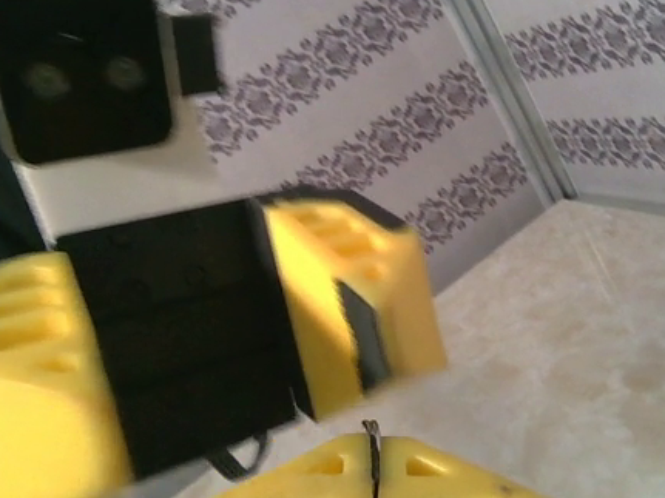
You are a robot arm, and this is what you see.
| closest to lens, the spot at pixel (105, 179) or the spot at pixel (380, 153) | the spot at pixel (105, 179) |
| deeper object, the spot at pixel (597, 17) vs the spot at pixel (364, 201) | the spot at pixel (597, 17) |
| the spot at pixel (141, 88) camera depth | 163 mm |
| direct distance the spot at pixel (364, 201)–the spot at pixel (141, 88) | 66 mm |
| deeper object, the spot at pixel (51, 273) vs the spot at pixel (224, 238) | the spot at pixel (224, 238) |
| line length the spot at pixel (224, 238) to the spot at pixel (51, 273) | 50 mm |
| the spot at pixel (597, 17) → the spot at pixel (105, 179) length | 618 mm |
